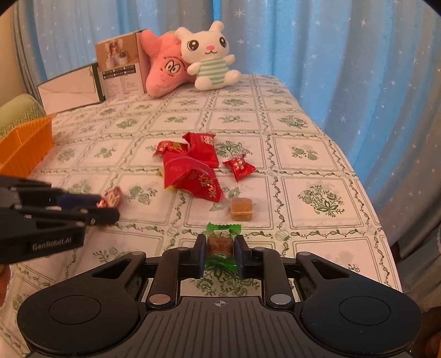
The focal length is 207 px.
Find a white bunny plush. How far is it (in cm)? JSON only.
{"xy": [210, 55], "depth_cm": 40.4}
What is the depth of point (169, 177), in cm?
18.8
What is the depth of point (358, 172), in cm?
78.1
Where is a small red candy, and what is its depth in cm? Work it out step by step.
Position in the image: (239, 166)
Opposite edges: (232, 157), (247, 177)
Size in the image = sqrt((247 - 232)**2 + (177 - 157)**2) = 25 px
Actual size ~ 2.8 cm
Distance from the camera = focal length * actual size / size in the image = 207 * 2.8 / 25 = 23.2 cm
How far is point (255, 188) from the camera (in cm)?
22.3
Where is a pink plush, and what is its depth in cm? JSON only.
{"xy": [162, 70], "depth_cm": 43.9}
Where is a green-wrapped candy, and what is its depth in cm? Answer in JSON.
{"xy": [220, 245], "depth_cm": 13.3}
